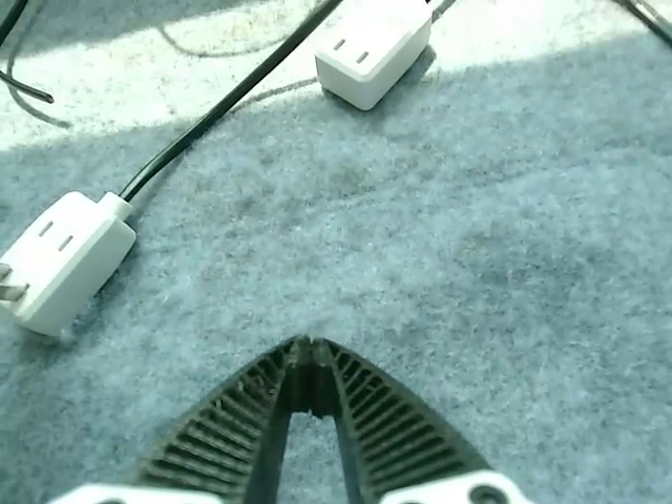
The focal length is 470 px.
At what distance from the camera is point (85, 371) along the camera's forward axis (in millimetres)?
170

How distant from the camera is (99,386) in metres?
0.17

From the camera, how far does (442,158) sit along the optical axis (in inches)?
7.51

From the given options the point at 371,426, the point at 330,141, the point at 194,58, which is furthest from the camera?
the point at 194,58

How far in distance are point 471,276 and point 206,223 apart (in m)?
0.11

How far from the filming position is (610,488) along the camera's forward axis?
139mm

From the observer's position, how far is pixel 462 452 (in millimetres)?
84

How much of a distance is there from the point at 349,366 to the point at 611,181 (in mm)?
129

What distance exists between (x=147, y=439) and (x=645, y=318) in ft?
0.55

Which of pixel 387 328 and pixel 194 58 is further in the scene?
pixel 194 58

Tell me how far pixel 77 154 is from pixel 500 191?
183mm

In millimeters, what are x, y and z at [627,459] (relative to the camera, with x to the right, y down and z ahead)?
(83, 62, 141)

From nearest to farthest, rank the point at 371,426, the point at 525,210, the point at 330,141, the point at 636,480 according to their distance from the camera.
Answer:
the point at 371,426
the point at 636,480
the point at 525,210
the point at 330,141

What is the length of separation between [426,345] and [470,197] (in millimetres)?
60

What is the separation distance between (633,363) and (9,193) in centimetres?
25.3

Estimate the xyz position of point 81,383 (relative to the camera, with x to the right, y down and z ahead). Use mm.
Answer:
(-94, 46, 168)

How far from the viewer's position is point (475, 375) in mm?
156

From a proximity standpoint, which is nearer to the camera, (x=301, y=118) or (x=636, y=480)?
(x=636, y=480)

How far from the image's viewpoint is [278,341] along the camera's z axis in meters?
0.17

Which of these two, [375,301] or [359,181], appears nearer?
[375,301]

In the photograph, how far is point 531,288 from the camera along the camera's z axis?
0.539ft

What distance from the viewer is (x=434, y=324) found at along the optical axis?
16.3 cm

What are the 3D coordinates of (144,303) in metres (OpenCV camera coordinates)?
(-0.076, 0.019, 0.178)
